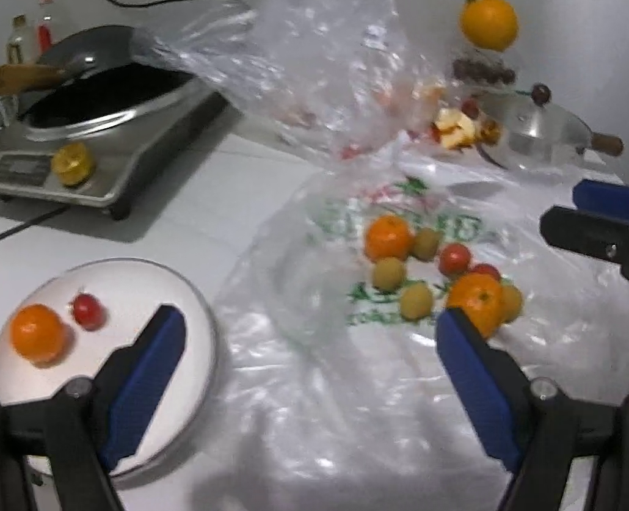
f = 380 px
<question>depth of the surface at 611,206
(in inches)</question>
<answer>Maybe 5.7 inches.</answer>
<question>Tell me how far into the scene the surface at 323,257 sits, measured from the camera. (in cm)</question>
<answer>Its depth is about 31.4 centimetres.</answer>
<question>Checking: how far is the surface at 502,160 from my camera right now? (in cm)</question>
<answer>It's 41.1 centimetres away.</answer>
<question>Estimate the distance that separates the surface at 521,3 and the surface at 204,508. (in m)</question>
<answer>About 0.821 metres, straight-line.</answer>
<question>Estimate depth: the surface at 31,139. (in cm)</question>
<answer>That's 34.7 centimetres.</answer>
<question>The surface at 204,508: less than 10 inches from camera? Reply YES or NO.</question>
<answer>YES</answer>
